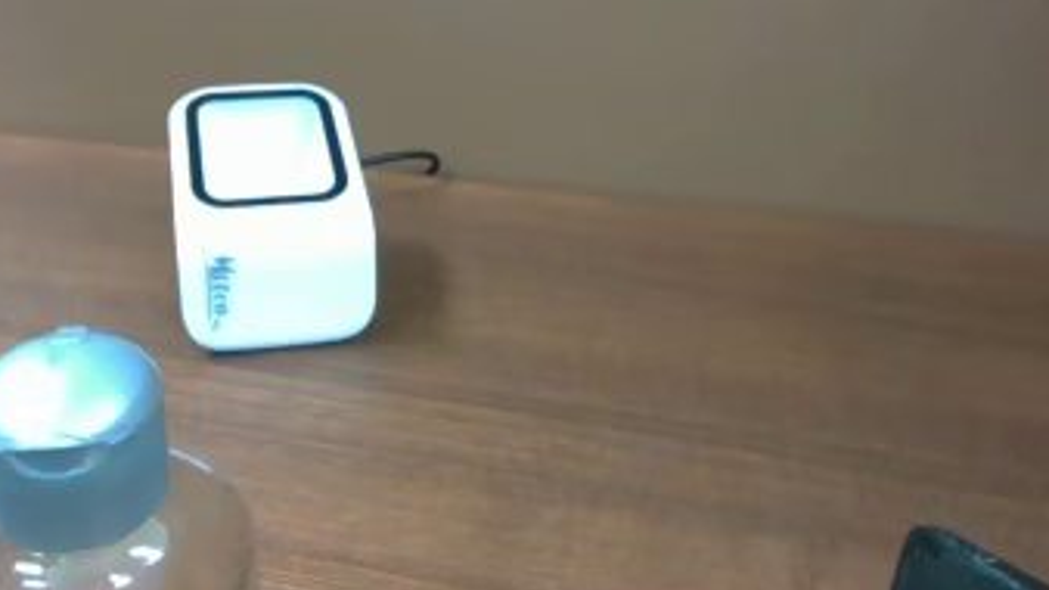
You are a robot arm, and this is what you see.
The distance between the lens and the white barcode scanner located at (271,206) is 18.3 inches.
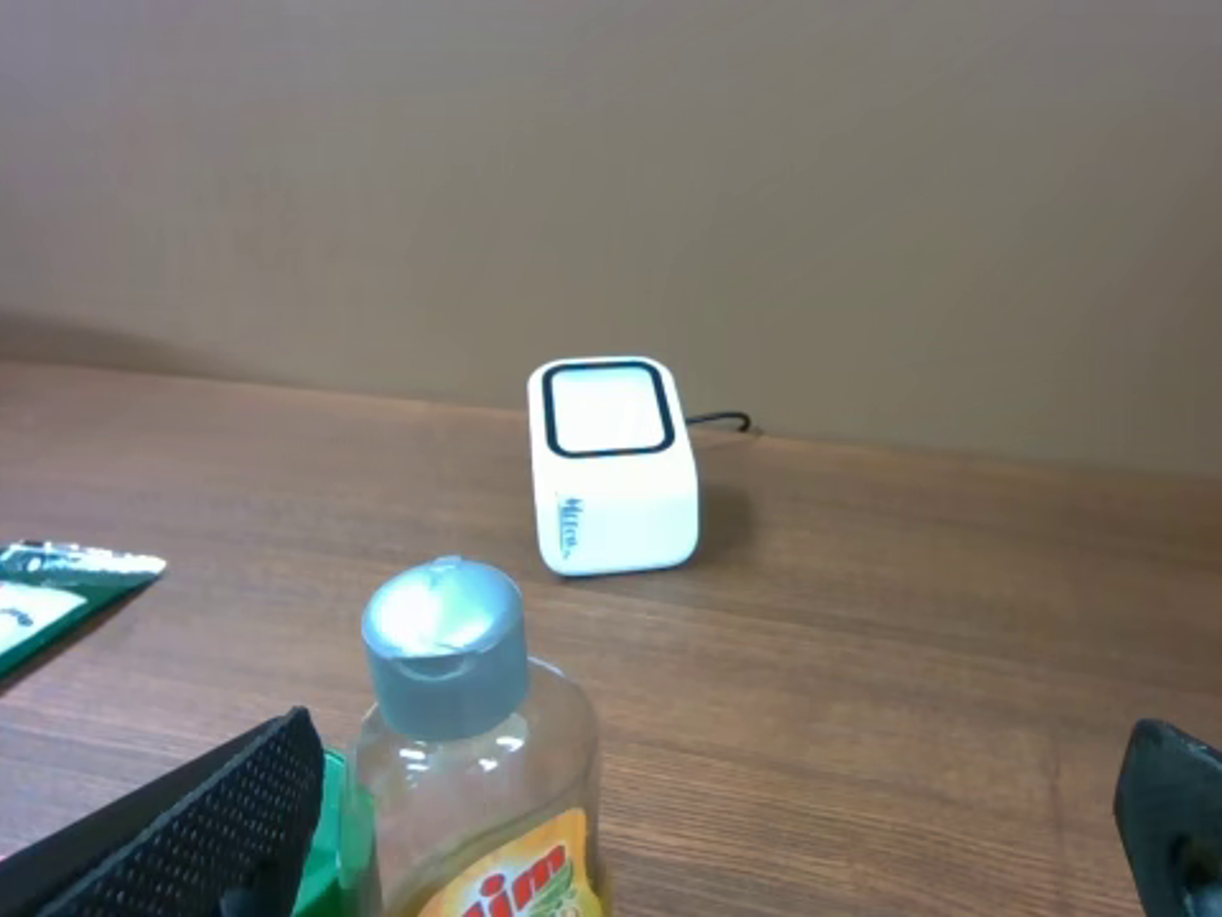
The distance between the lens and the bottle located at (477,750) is 6.6 inches.
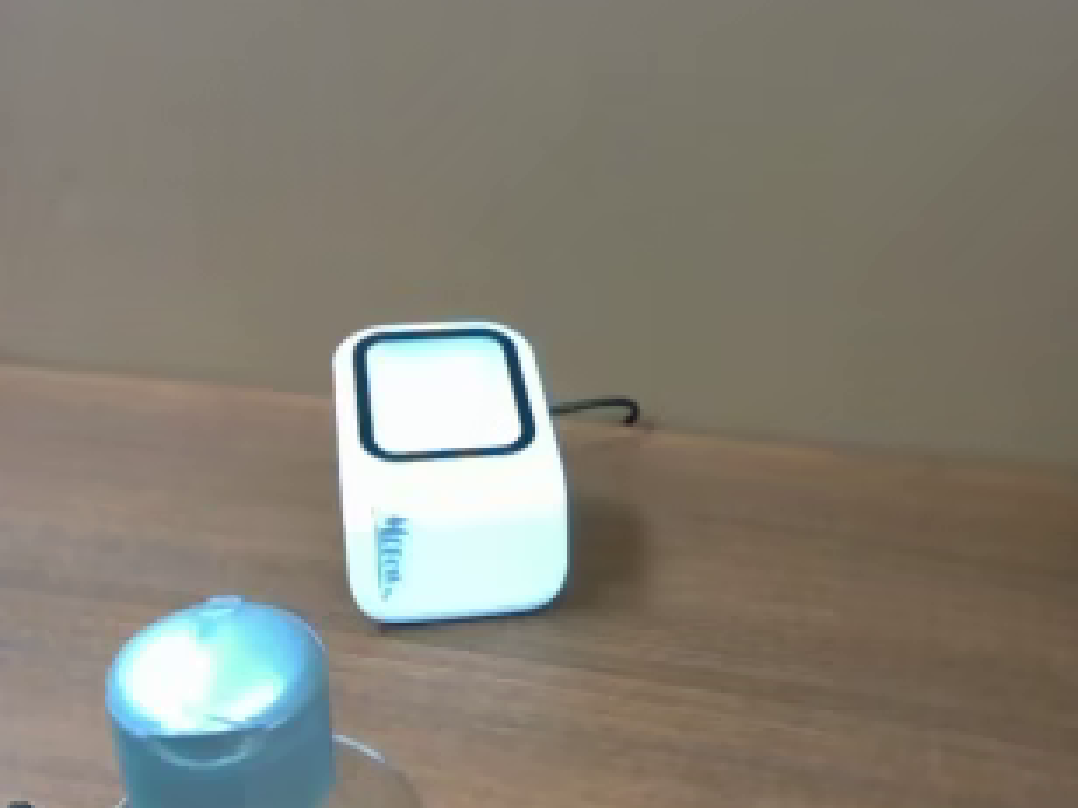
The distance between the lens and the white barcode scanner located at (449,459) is 18.3 inches.
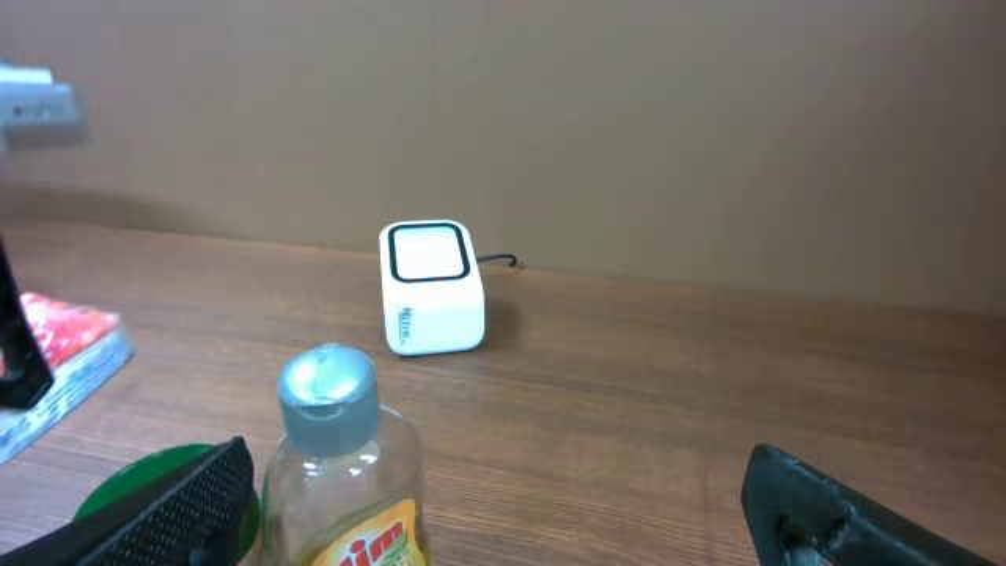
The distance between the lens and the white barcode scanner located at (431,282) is 18.3 inches.
